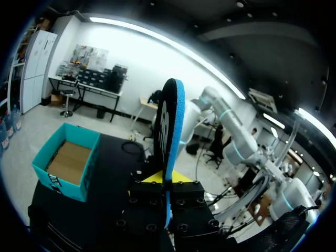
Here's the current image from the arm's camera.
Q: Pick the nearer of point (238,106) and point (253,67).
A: point (253,67)
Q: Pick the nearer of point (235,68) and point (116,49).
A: point (116,49)
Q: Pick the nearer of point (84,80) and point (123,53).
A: point (84,80)
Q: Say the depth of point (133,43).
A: 2.2 m
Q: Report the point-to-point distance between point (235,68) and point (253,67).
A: 0.7 m
